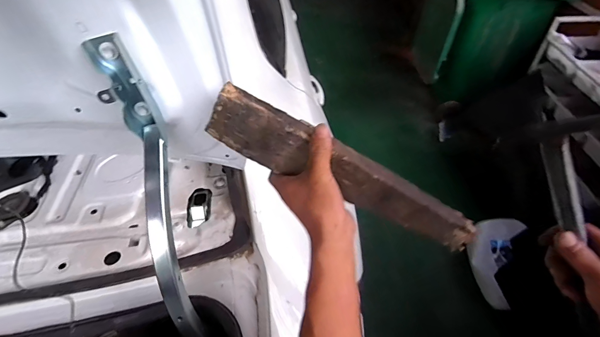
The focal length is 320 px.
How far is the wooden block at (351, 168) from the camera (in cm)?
40.5
